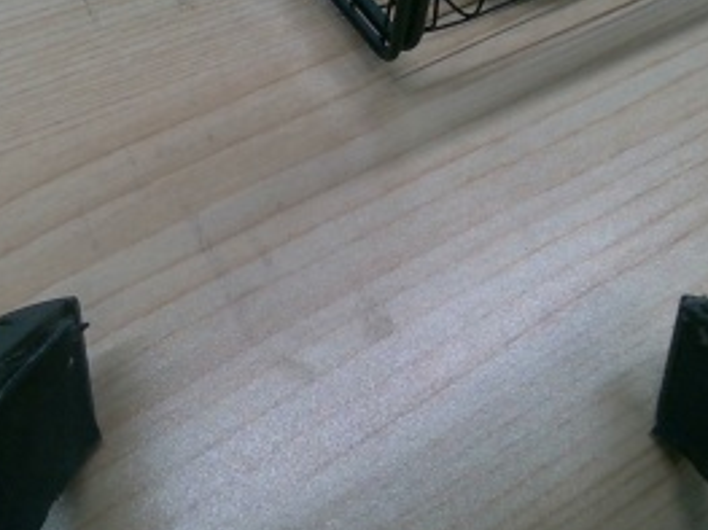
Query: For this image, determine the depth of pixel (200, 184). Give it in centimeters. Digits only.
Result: 11.8
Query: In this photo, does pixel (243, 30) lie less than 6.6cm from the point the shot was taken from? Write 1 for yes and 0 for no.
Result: 0
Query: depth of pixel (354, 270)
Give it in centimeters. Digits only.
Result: 11.1
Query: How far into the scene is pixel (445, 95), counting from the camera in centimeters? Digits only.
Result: 13.3
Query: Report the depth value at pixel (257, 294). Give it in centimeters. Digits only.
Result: 10.7
